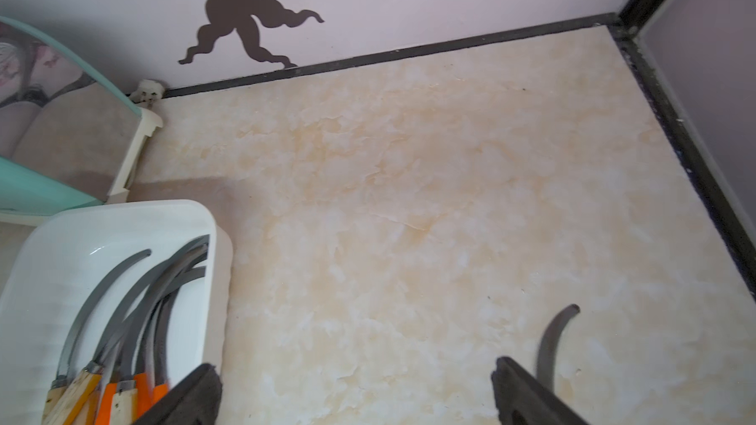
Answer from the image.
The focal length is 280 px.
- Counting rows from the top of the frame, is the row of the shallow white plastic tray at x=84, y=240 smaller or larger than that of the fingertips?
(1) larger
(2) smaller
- (2) smaller
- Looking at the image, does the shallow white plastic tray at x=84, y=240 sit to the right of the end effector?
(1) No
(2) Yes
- (1) No
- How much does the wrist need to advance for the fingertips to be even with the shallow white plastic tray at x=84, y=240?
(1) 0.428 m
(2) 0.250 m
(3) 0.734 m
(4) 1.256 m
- (2) 0.250 m
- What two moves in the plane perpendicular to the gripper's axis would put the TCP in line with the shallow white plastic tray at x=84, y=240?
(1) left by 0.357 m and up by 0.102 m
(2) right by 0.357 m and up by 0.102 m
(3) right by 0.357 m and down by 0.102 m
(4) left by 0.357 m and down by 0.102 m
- (4) left by 0.357 m and down by 0.102 m
